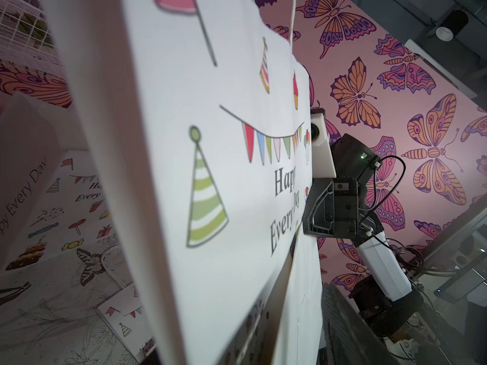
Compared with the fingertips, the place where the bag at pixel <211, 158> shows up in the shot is higher.
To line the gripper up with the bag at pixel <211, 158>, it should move 2 cm to the left and 7 cm up.
